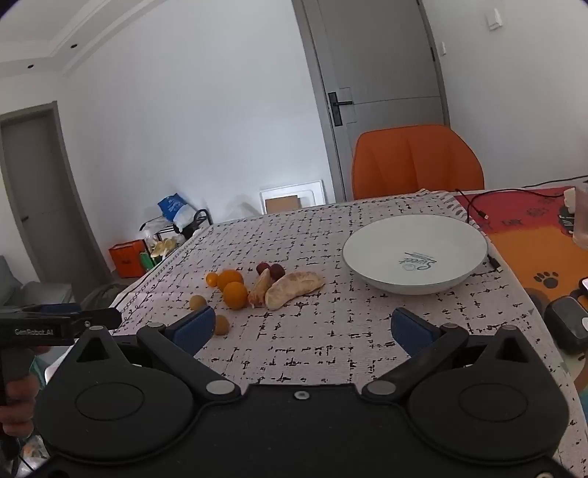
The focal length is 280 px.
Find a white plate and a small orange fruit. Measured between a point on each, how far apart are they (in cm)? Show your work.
White plate: pixel (413, 254), depth ≈ 39.2 cm
Small orange fruit: pixel (235, 292), depth ≈ 36.2 cm
Difference across the image ≈ 26.4 cm
Depth difference = 39.2 − 36.2 = 3.0 cm
Straight-line distance = √(difference across the image² + depth difference²) = √(26.4² + 3.0²) = 26.6 cm
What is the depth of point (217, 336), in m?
0.33
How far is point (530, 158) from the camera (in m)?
0.76
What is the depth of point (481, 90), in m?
0.99
